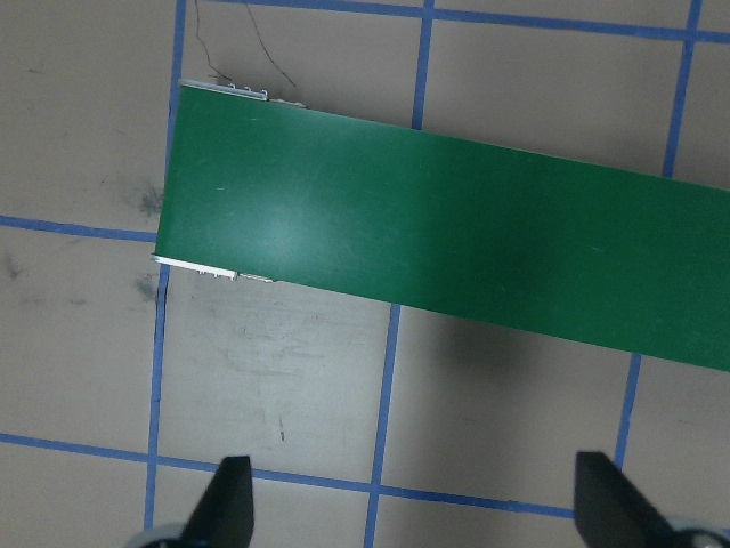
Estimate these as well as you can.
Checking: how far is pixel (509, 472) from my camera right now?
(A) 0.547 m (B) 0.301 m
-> A
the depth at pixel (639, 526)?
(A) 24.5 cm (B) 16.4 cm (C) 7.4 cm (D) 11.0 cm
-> D
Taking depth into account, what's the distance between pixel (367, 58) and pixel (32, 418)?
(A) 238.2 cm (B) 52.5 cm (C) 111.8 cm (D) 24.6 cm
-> B
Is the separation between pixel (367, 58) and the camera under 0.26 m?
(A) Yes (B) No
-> B
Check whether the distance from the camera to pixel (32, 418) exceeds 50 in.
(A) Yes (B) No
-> B
